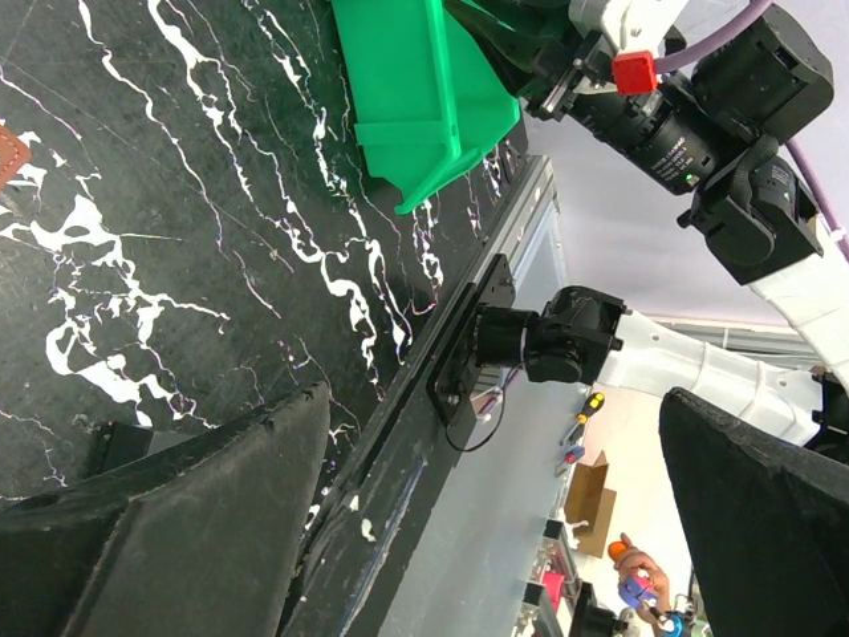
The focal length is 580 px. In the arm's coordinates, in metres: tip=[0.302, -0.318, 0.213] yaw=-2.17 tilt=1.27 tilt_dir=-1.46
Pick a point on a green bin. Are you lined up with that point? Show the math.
Green bin: pixel (434, 105)
Where the gripper would land, going straight down: (23, 329)
Offset right in the picture ≈ 0.212 m
Offset up in the picture ≈ 0.110 m
Picture right, in the arm's axes = (cos(yaw), sin(yaw)) = (cos(-2.17), sin(-2.17)) = (-0.564, -0.826)
Picture up, in the arm's axes = (-sin(yaw), cos(yaw)) = (0.826, -0.564)
Move = offset right * picture right + offset up * picture up = 0.212 * (-0.564, -0.826) + 0.110 * (0.826, -0.564) = (-0.029, -0.237) m
New position = tip + move = (0.302, -0.318) + (-0.029, -0.237) = (0.273, -0.555) m
Distance to move = sqrt((-0.029)^2 + (-0.237)^2) = 0.239 m
Lined up (within 0.02 m)? 0.239 >= 0.02, so no
